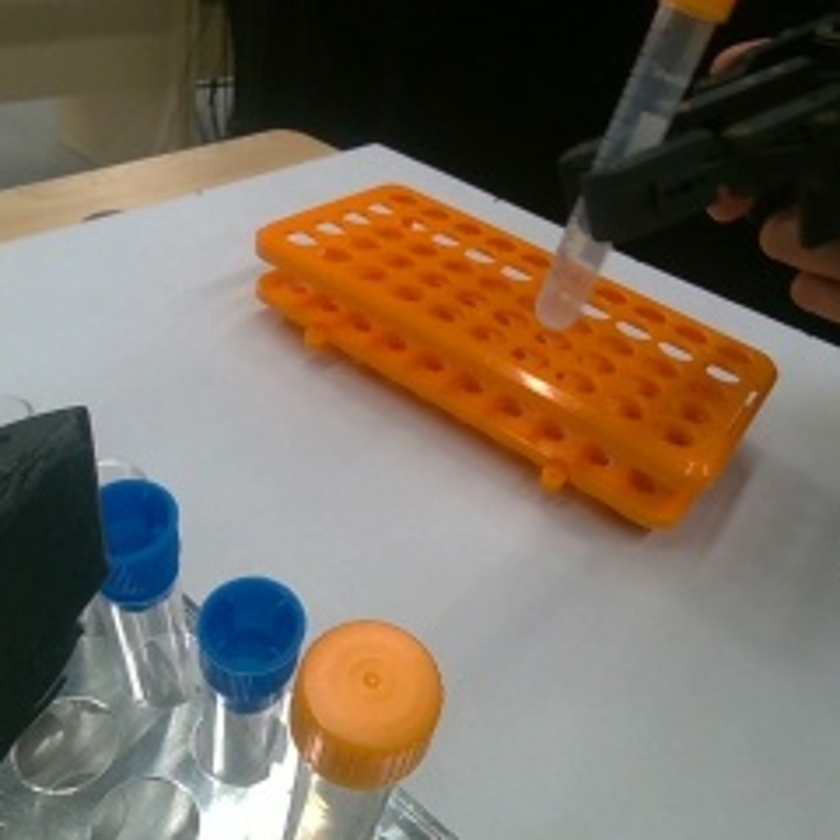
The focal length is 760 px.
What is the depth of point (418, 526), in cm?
30.9
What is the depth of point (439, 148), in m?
1.323
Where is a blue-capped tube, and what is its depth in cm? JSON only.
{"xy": [253, 621], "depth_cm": 11.9}
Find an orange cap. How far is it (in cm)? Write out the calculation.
Position in the image: (365, 691)
Endpoints: (338, 783), (390, 627)
Size in the image = √((390 - 338)² + (783 - 627)²) = 164 px
Actual size ≈ 2.2 cm
Distance from the camera = focal length × actual size / size in the image = 760 × 2.2 / 164 = 10.2 cm
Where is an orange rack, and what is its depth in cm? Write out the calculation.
Position in the image: (621, 397)
Endpoints: (259, 235), (728, 454)
Size in the image = √((728 - 259)² + (454 - 235)²) = 518 px
Actual size ≈ 23.8 cm
Distance from the camera = focal length × actual size / size in the image = 760 × 23.8 / 518 = 34.9 cm
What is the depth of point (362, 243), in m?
0.398
